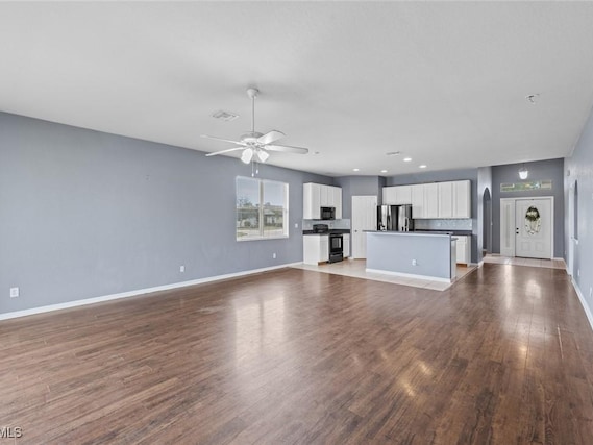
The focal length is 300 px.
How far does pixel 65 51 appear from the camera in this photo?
8.05 ft

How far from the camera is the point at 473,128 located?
4.77 m

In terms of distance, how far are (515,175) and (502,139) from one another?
5.66 metres

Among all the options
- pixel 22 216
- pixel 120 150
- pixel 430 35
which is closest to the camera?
pixel 430 35

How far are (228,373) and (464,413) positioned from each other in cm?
178

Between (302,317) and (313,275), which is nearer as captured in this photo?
(302,317)

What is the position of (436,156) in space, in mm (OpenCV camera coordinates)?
(3087, -1459, 6882)

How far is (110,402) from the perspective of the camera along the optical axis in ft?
7.03

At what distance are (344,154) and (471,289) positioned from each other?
356 centimetres

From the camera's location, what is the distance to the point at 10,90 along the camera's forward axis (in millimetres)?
3184

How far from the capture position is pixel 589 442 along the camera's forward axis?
186 cm

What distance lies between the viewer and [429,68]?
2840 mm

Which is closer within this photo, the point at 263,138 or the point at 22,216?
the point at 263,138

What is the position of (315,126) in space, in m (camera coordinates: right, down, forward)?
(0.27, -1.43, 4.54)

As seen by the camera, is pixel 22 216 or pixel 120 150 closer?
pixel 22 216

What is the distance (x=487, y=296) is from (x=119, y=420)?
5458 mm

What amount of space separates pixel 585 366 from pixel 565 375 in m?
0.36

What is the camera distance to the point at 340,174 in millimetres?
9569

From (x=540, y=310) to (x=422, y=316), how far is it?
5.91 feet

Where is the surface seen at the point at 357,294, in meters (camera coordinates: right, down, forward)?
(1.06, 1.25, 5.32)

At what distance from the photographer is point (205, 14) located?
203 cm

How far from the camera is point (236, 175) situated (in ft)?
22.4

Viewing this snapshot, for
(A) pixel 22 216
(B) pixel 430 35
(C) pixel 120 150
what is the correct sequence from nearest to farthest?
(B) pixel 430 35 → (A) pixel 22 216 → (C) pixel 120 150
